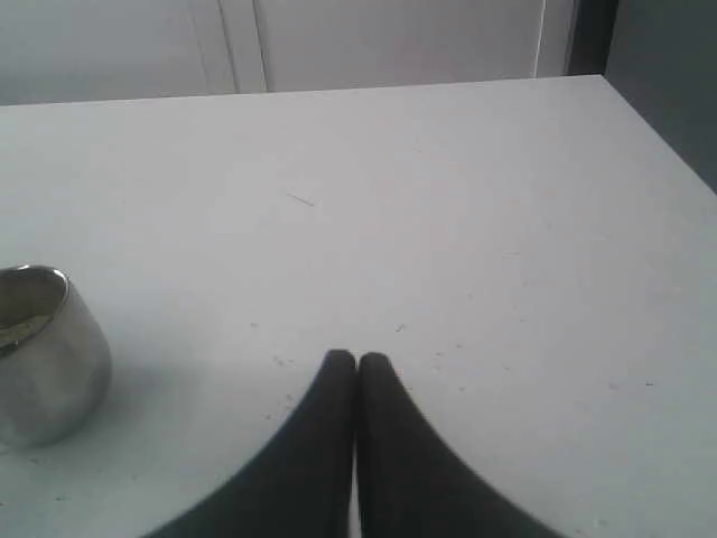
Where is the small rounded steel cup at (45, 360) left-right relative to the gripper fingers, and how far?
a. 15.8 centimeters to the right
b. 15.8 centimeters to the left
b

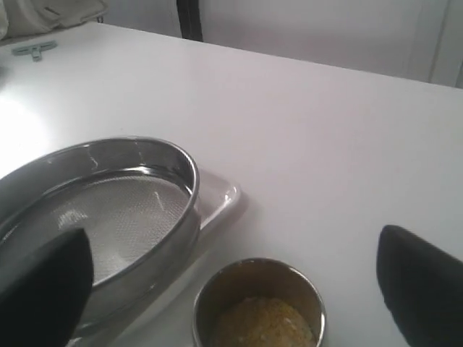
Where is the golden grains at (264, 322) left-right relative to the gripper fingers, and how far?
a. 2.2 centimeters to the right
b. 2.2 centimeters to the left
a

